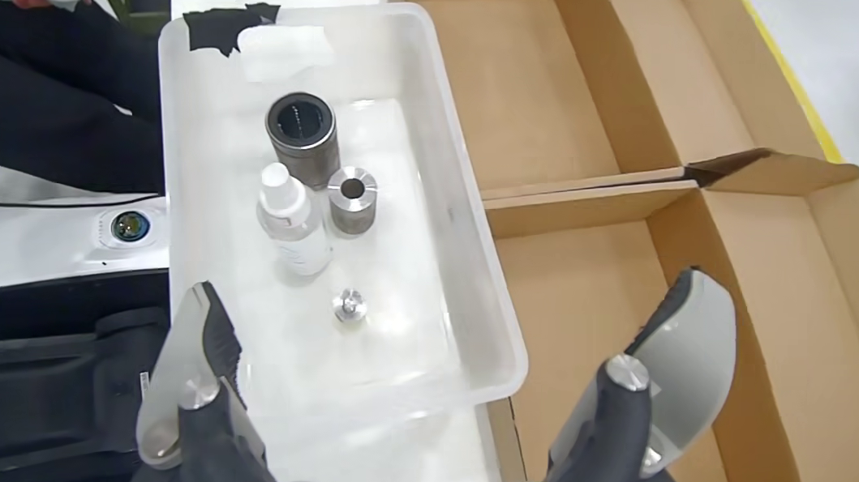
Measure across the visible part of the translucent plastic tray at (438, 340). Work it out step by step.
True span ≈ 19.1 cm
Opposite edges: (170, 242), (474, 183)
Span in pixels = √((474 − 170)² + (242 − 183)²) = 310 px
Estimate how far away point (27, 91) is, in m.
0.492
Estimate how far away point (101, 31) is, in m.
0.572
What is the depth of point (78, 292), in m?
0.529
